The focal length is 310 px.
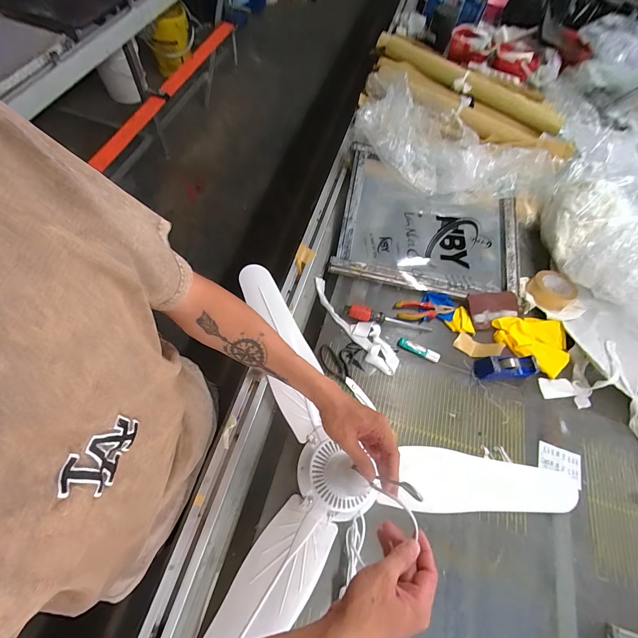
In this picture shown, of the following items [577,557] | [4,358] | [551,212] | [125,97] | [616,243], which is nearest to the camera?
[4,358]

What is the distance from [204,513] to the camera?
1.959ft

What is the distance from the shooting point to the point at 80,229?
9.20 inches

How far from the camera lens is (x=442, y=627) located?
0.559 m

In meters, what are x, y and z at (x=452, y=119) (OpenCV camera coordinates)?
(0.407, -0.608, 0.957)

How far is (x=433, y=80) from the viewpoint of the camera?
113.9 cm

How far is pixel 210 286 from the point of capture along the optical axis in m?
0.435

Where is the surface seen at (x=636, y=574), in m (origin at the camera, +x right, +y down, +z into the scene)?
(0.629, 0.505, 0.621)

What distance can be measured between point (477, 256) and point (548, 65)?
1.025 meters

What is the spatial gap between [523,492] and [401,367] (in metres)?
0.348

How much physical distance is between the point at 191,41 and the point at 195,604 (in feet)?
9.319

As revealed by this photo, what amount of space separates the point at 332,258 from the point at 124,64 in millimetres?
1802

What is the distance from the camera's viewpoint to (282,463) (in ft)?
2.091

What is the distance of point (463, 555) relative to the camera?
60.6cm

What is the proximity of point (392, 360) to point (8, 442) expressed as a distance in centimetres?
68.1

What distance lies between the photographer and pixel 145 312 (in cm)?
31.6

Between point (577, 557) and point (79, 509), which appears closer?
point (79, 509)

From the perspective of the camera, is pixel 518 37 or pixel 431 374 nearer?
pixel 431 374

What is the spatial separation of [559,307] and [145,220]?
980 millimetres

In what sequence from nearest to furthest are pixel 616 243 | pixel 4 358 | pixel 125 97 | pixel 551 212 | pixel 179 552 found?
pixel 4 358 → pixel 179 552 → pixel 616 243 → pixel 551 212 → pixel 125 97

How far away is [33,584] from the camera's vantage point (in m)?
0.190

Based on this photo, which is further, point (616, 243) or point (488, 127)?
point (488, 127)

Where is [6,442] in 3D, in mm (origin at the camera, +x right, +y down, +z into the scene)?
(-171, 67, 171)
